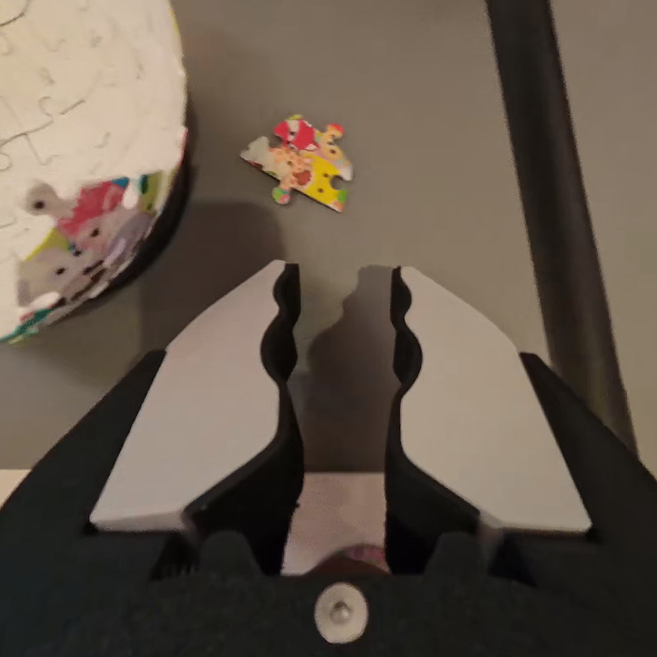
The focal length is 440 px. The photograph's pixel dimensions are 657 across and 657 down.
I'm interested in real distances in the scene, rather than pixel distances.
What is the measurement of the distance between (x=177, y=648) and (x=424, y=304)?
0.263ft

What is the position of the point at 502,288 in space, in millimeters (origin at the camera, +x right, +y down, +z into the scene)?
(61, -15, 152)

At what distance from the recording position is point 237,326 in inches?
3.93

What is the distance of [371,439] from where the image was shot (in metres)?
0.152

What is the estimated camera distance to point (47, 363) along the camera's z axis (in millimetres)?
157

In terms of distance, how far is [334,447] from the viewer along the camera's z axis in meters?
0.152

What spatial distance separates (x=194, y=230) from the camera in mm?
157

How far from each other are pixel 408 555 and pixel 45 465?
118 mm

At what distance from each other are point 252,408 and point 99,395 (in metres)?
0.100

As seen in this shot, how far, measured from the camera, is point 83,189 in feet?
0.270

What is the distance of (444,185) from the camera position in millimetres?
154

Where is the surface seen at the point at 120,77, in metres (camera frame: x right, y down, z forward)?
(-0.065, -0.079, 0.138)

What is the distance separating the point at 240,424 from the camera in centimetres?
7.8

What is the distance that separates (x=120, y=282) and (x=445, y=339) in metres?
0.117

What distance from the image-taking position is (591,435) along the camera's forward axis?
7.4 cm

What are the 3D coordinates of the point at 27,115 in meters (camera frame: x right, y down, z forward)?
(-0.101, -0.072, 0.150)
